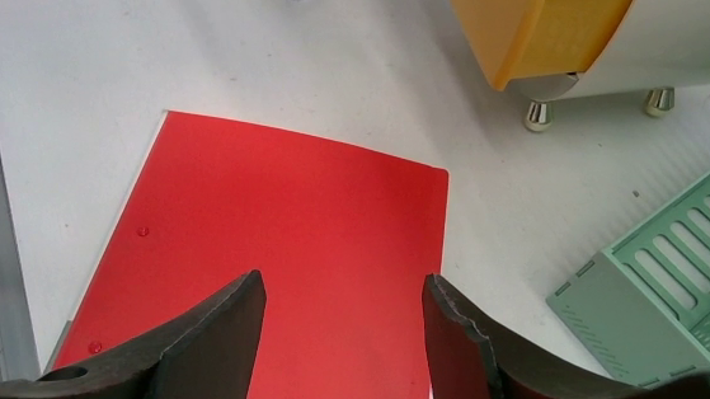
Left/right direction to push the pulled-out yellow drawer @ x=539, y=8 to the red folder: left.
Considering only the image's vertical axis, the way the pulled-out yellow drawer @ x=539, y=8 lies from the red folder is up.
